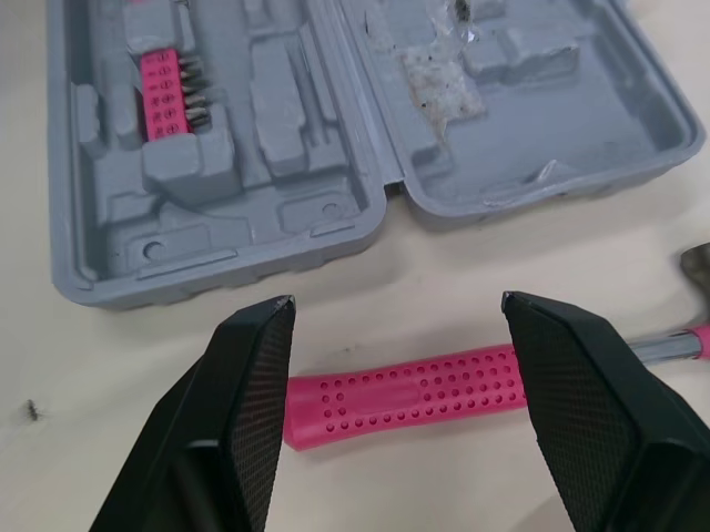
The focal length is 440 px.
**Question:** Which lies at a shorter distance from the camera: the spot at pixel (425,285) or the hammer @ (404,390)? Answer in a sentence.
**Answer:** Between the hammer @ (404,390) and the spot at pixel (425,285), the nearer to the camera turns out to be the hammer @ (404,390).

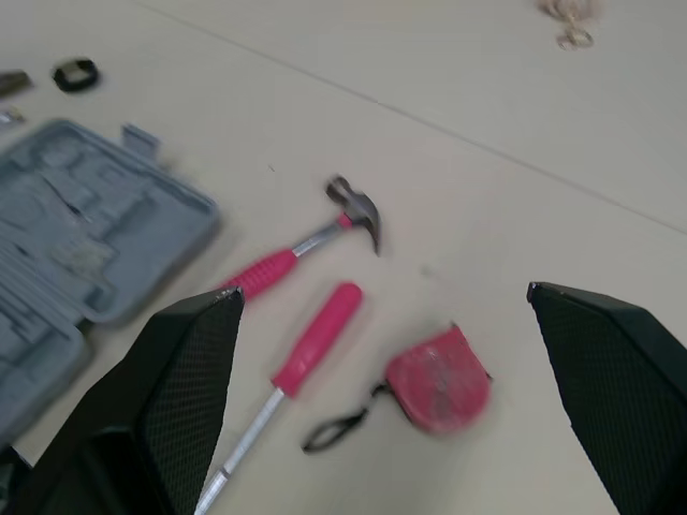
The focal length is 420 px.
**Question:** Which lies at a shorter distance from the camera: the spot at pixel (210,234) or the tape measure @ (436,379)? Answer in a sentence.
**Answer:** Between the tape measure @ (436,379) and the spot at pixel (210,234), the nearer to the camera turns out to be the tape measure @ (436,379).

